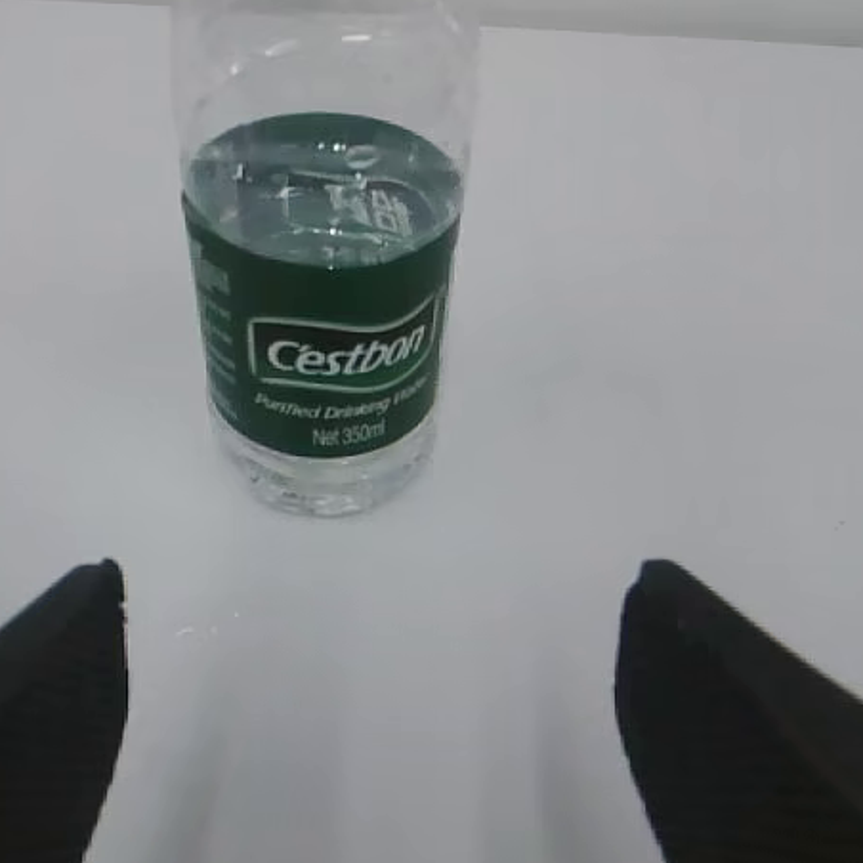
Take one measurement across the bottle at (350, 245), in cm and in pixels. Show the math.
Real size ≈ 5.4 cm
Opposite edges: (191, 245), (455, 245)
Size in the image = 455 - 191 = 264 px
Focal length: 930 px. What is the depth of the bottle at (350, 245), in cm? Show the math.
Distance = focal length * real size / size in the image = 930 * 5.4 / 264 = 19.0 cm
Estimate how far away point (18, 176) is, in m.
0.342
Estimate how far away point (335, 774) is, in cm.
18.8
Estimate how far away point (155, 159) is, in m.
0.353
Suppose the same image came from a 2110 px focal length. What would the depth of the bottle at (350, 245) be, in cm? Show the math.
Distance = focal length * real size / size in the image = 2110 * 5.4 / 264 = 43.2 cm
